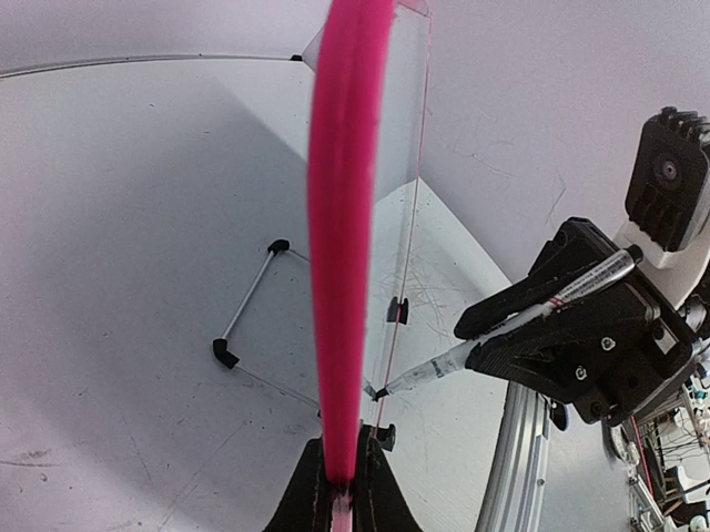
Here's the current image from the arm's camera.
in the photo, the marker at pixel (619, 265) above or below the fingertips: above
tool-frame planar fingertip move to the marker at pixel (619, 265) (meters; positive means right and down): (0.12, -0.03)
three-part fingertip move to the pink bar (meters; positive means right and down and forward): (0.00, -0.09, -0.02)
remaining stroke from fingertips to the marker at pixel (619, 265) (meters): 0.06
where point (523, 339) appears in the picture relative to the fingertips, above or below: above
